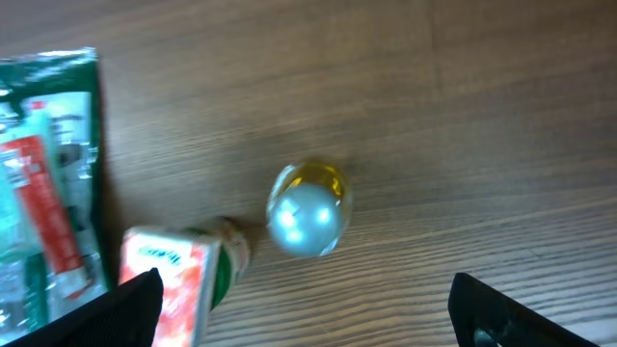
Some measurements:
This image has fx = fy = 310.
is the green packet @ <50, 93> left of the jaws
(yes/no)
yes
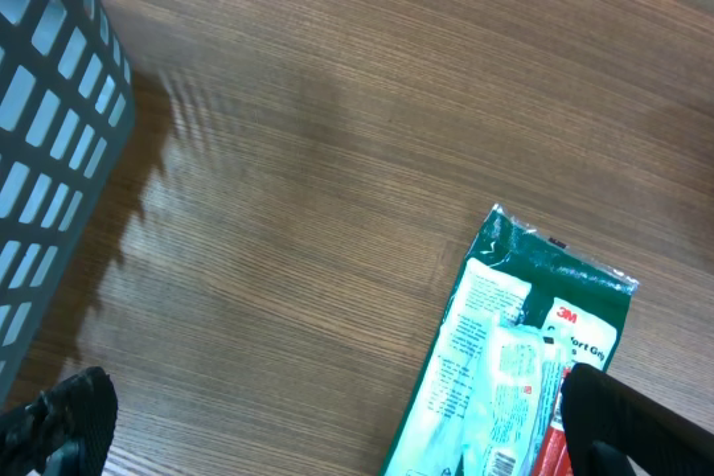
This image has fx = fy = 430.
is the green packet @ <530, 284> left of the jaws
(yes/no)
no
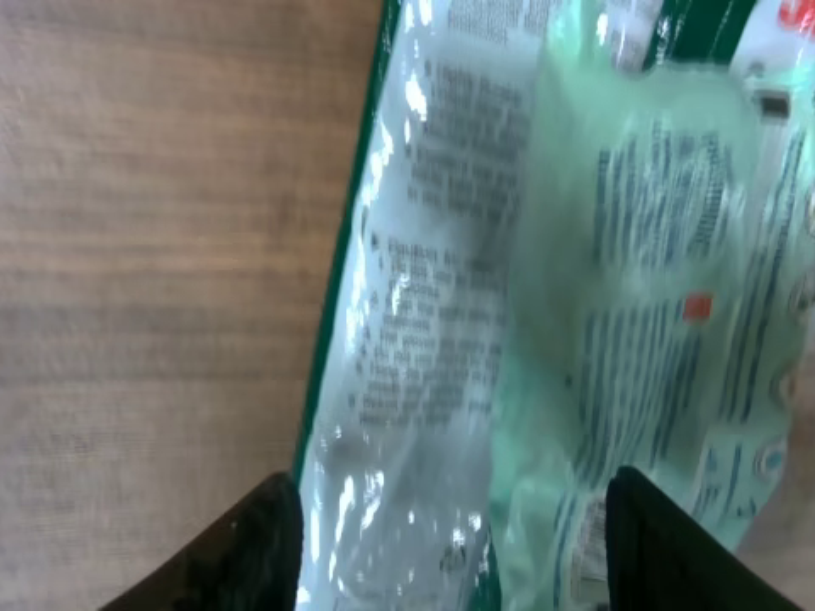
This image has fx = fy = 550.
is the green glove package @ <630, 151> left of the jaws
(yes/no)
no
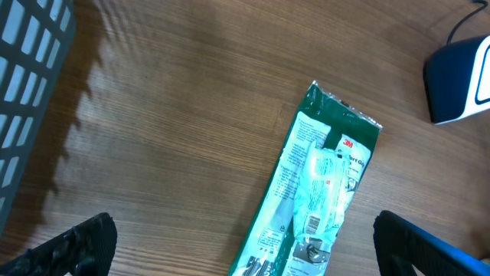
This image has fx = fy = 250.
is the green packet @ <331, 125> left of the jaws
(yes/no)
no
